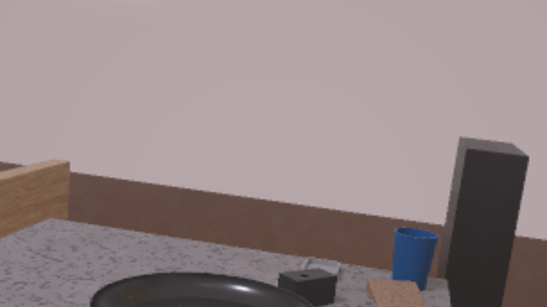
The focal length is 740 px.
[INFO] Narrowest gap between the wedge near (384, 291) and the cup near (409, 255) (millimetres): 10
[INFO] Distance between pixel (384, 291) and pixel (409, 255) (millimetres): 71
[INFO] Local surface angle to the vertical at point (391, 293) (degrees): 74
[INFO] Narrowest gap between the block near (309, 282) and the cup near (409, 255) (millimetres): 136
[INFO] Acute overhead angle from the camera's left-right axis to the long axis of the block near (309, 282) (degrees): 39
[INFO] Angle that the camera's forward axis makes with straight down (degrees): 83
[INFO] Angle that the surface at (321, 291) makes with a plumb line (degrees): 0
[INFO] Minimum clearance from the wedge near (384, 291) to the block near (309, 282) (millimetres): 59
